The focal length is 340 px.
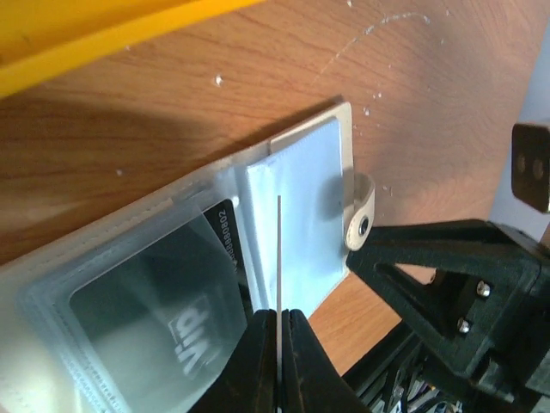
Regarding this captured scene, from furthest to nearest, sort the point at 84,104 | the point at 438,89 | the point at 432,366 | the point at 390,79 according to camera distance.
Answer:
the point at 432,366
the point at 438,89
the point at 390,79
the point at 84,104

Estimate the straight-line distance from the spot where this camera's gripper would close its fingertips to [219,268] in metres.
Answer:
0.036

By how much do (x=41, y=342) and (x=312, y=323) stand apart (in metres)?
0.147

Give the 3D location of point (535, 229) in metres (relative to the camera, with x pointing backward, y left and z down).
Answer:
(-0.586, -0.465, 0.038)

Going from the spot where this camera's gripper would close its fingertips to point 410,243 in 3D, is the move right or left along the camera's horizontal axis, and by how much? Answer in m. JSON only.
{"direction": "right", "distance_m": 0.069}

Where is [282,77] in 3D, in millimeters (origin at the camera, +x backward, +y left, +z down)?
(-128, -4, -50)

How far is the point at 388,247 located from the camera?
0.558 feet

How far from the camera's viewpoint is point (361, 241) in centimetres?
17.0

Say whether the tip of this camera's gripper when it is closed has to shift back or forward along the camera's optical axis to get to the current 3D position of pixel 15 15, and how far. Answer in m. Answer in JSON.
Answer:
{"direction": "back", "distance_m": 0.028}

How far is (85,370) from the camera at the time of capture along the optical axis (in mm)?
95

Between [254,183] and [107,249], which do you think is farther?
[254,183]

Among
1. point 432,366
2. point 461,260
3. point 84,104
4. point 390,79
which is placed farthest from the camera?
point 432,366

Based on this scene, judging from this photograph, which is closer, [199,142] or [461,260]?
[199,142]

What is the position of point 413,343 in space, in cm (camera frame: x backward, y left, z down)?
(-38.7, -16.4, 15.8)

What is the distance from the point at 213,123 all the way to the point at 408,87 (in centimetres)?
15.4

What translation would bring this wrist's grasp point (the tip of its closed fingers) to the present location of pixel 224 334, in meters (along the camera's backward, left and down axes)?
(-0.038, 0.020, 0.015)

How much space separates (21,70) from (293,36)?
3.56 inches

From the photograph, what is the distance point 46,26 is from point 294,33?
0.084 metres

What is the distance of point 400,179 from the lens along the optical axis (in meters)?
0.243

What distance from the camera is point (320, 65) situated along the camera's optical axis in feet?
0.468

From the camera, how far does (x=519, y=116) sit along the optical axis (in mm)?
549

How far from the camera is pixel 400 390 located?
384 millimetres

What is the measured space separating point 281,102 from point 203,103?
37 millimetres

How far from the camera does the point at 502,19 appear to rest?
0.326 metres

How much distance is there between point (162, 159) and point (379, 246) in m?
0.118

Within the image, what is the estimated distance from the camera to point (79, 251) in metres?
0.089

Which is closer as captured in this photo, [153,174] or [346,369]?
[153,174]
